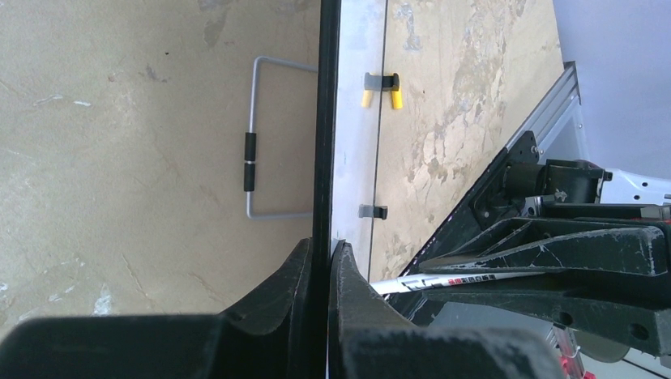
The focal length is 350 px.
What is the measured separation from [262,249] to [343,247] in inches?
9.51

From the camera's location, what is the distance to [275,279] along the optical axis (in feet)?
0.32

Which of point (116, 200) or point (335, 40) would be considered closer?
point (335, 40)

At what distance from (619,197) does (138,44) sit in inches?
22.38

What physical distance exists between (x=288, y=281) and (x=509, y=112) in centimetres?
59.1

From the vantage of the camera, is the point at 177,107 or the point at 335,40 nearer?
the point at 335,40

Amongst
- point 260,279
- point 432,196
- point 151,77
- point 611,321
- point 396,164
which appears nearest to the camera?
point 611,321

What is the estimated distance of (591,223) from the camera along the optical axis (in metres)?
0.19

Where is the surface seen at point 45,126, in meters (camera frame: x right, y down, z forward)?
(-0.203, -0.044, 0.246)

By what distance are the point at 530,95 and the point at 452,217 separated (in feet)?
0.92

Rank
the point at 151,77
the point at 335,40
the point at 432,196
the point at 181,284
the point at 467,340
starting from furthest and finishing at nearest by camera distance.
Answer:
the point at 432,196 > the point at 181,284 > the point at 151,77 > the point at 335,40 > the point at 467,340

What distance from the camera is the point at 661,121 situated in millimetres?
631

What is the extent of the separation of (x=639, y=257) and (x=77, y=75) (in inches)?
14.07

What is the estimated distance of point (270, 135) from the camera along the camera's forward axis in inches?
13.48

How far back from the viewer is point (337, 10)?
101mm

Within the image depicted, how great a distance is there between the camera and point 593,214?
21.8 cm

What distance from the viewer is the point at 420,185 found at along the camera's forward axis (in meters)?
0.48

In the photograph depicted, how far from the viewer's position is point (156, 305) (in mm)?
306

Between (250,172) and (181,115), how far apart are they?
79 mm

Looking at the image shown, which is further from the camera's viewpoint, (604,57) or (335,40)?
(604,57)

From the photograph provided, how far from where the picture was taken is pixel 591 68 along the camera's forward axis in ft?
2.16

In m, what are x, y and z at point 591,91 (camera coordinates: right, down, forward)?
(0.515, -0.198, 0.684)

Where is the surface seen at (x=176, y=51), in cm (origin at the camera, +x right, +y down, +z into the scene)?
(-12.9, -11.2, 28.4)
